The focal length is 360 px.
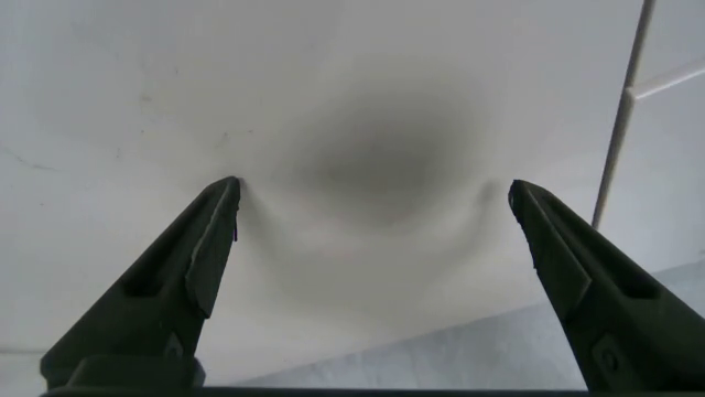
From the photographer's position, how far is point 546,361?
1.784 feet

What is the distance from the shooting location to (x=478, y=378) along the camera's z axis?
0.584 m

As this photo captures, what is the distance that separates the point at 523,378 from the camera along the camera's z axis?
21.72 inches
